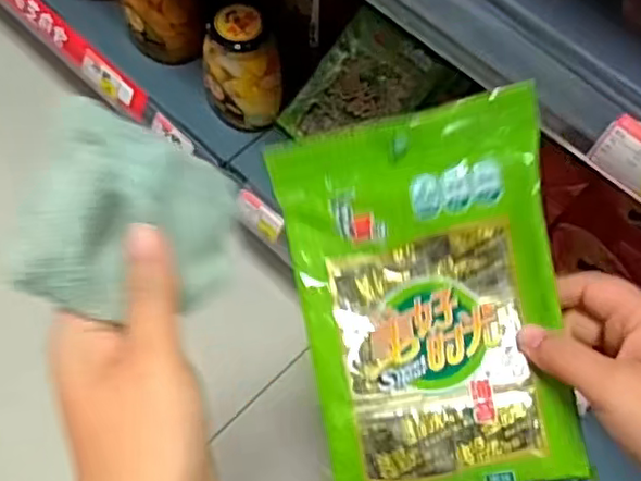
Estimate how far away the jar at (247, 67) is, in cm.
82.3
